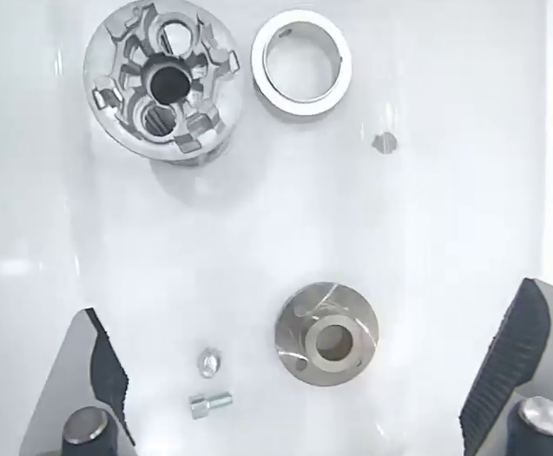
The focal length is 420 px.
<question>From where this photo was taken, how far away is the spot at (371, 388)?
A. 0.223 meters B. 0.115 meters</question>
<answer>A</answer>
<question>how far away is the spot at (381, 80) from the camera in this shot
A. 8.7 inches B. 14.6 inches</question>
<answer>A</answer>
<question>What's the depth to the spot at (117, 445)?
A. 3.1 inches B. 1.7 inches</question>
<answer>A</answer>
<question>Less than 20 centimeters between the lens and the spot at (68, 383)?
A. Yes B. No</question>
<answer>A</answer>
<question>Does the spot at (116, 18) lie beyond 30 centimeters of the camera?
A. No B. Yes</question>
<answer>A</answer>
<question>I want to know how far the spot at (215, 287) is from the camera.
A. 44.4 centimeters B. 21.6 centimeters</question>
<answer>B</answer>
